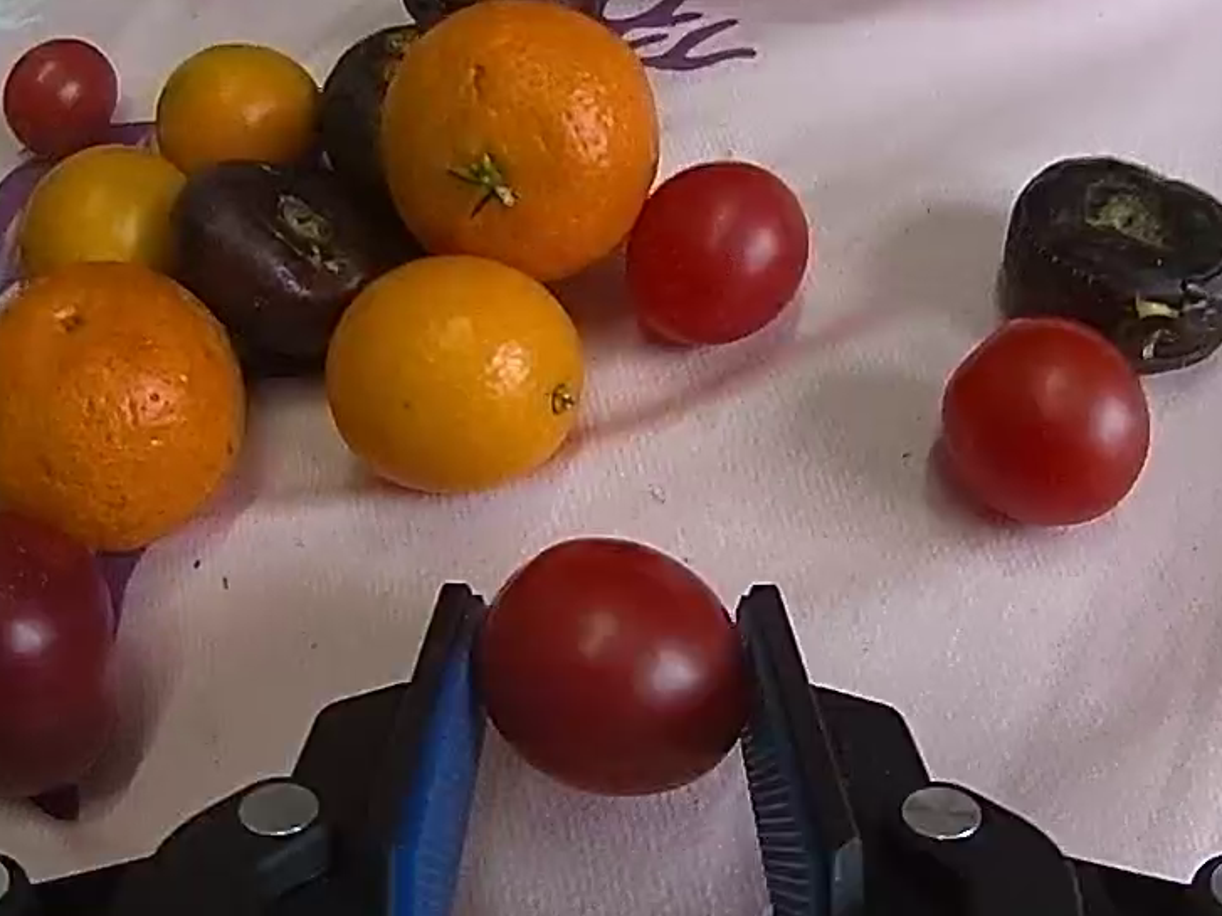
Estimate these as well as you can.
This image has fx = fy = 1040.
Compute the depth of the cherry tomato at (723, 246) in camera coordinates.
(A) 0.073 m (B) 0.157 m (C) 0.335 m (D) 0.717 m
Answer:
(B) 0.157 m
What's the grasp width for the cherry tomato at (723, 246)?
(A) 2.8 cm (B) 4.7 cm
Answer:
(A) 2.8 cm
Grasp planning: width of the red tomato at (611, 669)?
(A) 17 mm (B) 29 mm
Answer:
(B) 29 mm
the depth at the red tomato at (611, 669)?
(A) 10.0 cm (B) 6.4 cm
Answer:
(A) 10.0 cm
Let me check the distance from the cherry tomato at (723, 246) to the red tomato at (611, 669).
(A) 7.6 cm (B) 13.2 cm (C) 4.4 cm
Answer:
(A) 7.6 cm
